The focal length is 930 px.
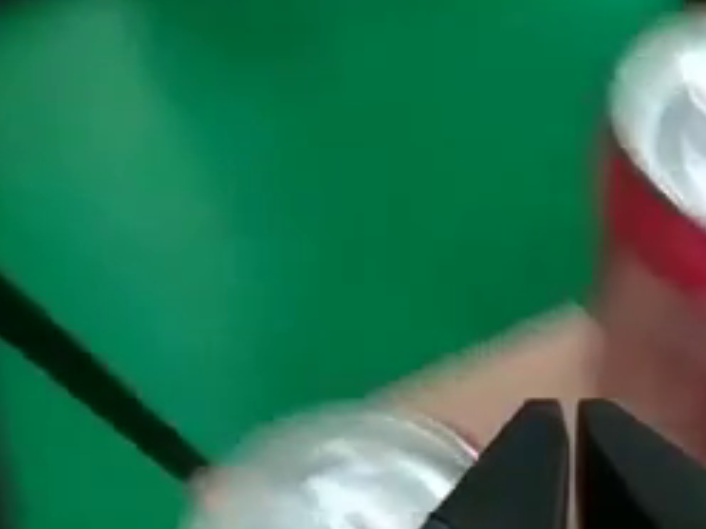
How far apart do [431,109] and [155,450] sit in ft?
0.654

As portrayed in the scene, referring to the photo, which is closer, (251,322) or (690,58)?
(690,58)

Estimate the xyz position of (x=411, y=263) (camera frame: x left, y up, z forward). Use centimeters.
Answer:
(-2.4, 0.1, 36.4)

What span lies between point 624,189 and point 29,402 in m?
0.263

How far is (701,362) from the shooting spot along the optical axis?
0.195 meters

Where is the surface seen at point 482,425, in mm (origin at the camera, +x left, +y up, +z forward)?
(-40, -49, 281)

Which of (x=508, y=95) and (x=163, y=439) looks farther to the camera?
(x=508, y=95)

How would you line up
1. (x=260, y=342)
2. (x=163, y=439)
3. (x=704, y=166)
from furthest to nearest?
(x=260, y=342)
(x=163, y=439)
(x=704, y=166)

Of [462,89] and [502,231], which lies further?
[462,89]

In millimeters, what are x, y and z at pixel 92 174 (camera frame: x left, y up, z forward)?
(109, 38, 418)

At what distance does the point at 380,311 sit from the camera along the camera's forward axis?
1.170 ft

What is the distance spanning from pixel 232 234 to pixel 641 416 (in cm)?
20.1

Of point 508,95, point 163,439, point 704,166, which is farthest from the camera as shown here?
point 508,95

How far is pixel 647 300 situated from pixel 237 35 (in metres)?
0.299

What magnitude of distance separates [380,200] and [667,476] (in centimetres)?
30.6

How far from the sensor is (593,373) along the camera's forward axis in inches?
10.43

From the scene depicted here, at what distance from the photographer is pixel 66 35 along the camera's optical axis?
0.464 metres

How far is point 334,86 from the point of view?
0.417m

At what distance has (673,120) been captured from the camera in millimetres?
177

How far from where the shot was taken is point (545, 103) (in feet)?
1.282

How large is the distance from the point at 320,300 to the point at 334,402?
0.142 ft

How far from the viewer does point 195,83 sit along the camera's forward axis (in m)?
0.433

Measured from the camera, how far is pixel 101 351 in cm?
37.3
